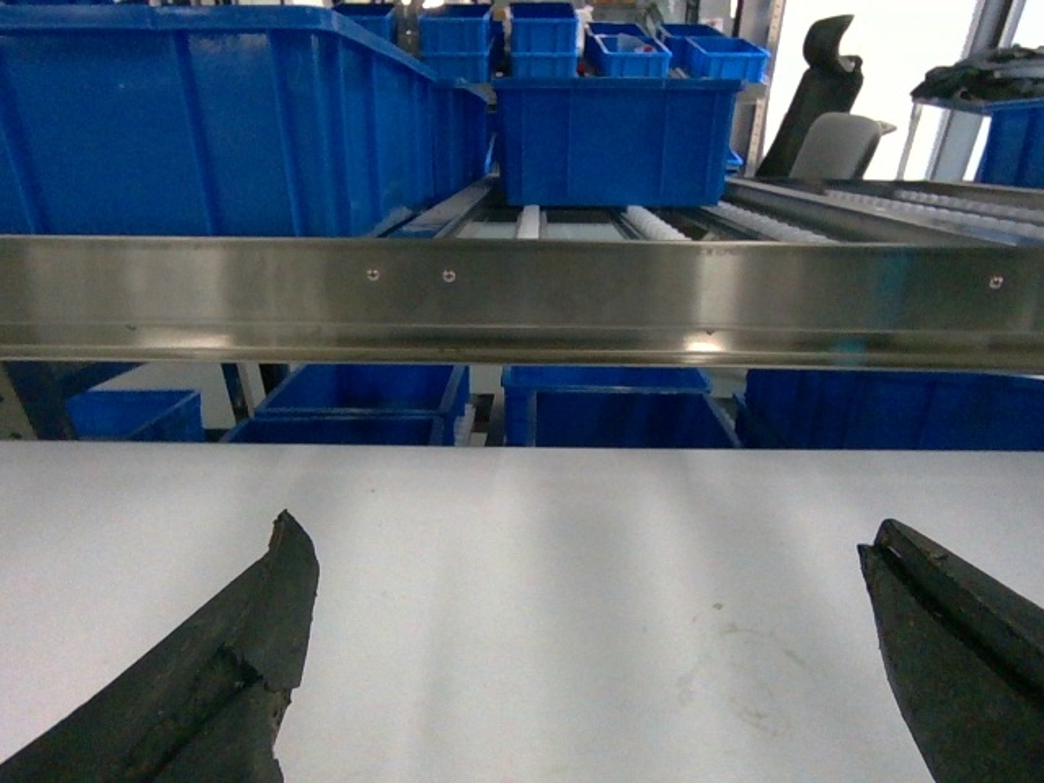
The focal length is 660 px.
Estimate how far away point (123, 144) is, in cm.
47.3
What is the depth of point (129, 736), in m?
0.069
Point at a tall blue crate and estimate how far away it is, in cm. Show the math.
Position in the image: (557, 406)
Opposite edges: (505, 405), (716, 409)
Size in the image = sqrt((716 - 505)**2 + (409 - 405)**2) = 211 px
True size ~ 39.7 cm
Distance = focal length * true size / size in the image = 660 * 39.7 / 211 = 124.2 cm
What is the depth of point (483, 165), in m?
1.102
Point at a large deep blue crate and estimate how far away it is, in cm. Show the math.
Position in the image: (571, 154)
Opposite edges: (499, 142), (728, 142)
Size in the image = 728 - 499 = 229 px
True size ~ 32.0 cm
Distance = focal length * true size / size in the image = 660 * 32.0 / 229 = 92.2 cm
